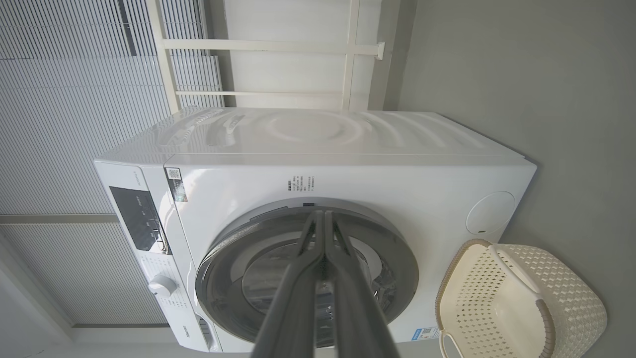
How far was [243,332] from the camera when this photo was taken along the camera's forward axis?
56.0 centimetres
